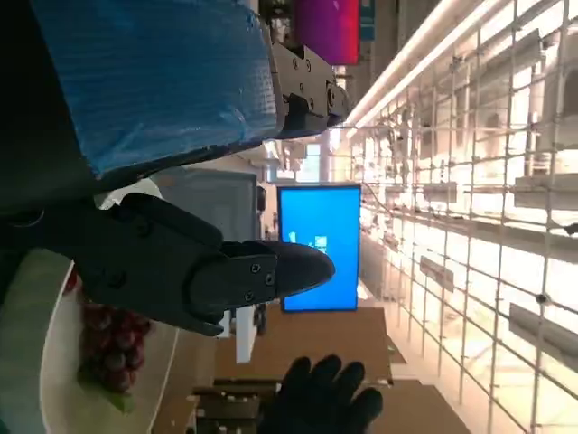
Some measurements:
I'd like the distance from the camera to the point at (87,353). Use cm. 32 cm
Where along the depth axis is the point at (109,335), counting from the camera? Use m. 0.35 m
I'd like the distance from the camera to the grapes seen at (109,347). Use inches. 14 in
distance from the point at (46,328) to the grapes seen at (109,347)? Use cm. 18 cm
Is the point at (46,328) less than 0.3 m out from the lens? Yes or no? Yes
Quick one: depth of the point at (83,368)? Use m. 0.31 m
